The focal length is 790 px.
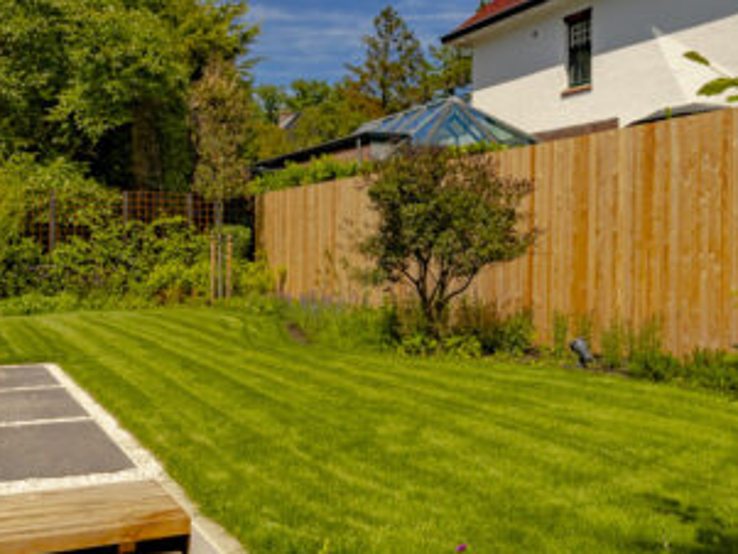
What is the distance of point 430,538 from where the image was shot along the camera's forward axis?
339 cm

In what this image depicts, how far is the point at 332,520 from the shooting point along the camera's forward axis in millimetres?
3550

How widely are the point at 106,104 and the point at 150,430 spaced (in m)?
16.9

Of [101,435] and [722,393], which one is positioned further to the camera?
[722,393]

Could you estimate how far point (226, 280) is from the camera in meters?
15.0

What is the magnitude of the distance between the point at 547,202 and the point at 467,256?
1067mm

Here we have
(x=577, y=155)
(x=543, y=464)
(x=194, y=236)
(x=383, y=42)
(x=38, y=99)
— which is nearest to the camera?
(x=543, y=464)

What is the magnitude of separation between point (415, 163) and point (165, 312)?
6.18m

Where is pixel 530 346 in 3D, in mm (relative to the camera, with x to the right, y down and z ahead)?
(1652, 723, 8550)

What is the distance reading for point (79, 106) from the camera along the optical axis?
19601 mm

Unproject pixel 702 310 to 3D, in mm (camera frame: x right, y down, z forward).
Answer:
(2773, 268, 7050)

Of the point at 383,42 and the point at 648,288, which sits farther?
the point at 383,42

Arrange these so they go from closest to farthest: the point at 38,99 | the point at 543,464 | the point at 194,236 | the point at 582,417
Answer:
the point at 543,464
the point at 582,417
the point at 194,236
the point at 38,99

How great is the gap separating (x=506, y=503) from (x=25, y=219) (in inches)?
480

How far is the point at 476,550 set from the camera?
3.26 meters

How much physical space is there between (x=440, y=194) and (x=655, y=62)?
10.6m

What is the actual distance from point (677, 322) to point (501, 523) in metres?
4.27

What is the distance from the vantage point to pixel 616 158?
7810 millimetres

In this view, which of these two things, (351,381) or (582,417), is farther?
(351,381)

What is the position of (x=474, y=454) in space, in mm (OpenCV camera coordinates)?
(587, 1026, 4711)

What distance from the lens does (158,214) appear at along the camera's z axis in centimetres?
1496

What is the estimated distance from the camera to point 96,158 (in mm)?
23575

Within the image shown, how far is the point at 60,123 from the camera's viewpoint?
20.7m
